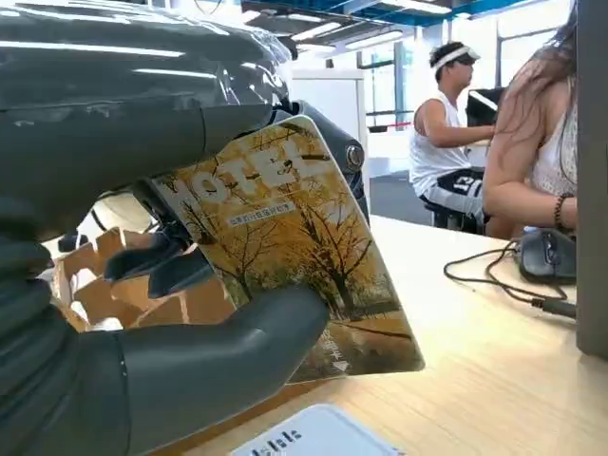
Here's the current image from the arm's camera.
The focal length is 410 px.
Operator: Say which is more distant from the camera: the point at column 459, row 68 or the point at column 345, row 121. Answer in a sentence.
Robot: It would be the point at column 459, row 68.
Operator: Straight-line distance, the point at column 416, row 176 to the point at column 474, row 216? Answer in a sentence.
Robot: It comes to 0.37 m.
Operator: Please report how much more distance separates the camera from the point at column 474, row 216 than from the point at column 548, row 269. Tell me briefly.
Robot: 1.52 m.
Operator: I need to know which is nearer the camera, the point at column 313, row 88 or the point at column 416, row 176. Tell me briefly.
Robot: Looks like the point at column 313, row 88.
Operator: How far is the point at column 459, row 68 located from the point at column 345, row 121? Tell me briefly.
Robot: Roughly 1.55 m in a straight line.
Operator: Give me the depth of the point at column 434, row 189. Tell me briefly.
Robot: 2.01 m, roughly.
Operator: How far apart are the point at column 548, row 269 and the point at column 434, row 189 in real space, point to point? Tell me briefly.
Robot: ~1.70 m
